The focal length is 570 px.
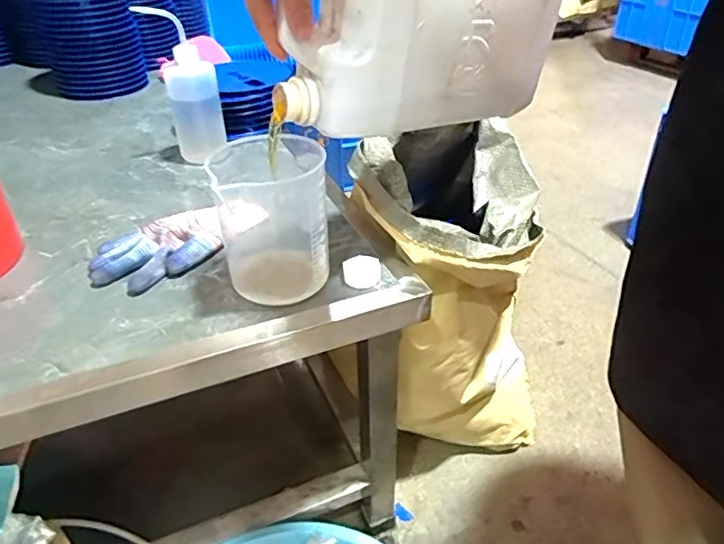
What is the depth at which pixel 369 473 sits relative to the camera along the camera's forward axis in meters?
0.78

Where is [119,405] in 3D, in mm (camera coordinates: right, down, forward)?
(-217, 120, 513)

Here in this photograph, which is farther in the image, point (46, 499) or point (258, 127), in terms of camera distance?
point (258, 127)

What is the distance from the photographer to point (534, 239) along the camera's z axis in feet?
2.46

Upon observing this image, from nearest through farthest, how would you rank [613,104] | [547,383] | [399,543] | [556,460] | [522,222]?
[522,222] → [399,543] → [556,460] → [547,383] → [613,104]

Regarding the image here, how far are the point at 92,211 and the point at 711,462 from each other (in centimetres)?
73.1

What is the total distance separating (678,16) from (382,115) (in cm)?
229.0

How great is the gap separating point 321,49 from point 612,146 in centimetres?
163.8

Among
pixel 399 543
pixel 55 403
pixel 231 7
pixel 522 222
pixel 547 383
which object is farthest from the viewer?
pixel 231 7

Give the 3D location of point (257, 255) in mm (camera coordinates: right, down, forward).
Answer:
(-115, -18, 629)

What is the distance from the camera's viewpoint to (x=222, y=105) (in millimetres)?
854

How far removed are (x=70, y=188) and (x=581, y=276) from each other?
105.4cm

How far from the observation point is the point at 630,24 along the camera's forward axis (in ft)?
7.98

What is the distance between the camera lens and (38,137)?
0.94 meters

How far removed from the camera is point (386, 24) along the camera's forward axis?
1.509 ft

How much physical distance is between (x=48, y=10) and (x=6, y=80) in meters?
0.18

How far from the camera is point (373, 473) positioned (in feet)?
2.55

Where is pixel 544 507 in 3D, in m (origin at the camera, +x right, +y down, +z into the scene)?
(0.277, 0.357, 0.869)

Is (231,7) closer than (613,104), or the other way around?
(231,7)

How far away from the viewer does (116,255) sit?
24.59 inches

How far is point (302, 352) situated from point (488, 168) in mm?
461

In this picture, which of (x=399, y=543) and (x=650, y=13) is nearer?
(x=399, y=543)

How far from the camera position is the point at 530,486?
898mm
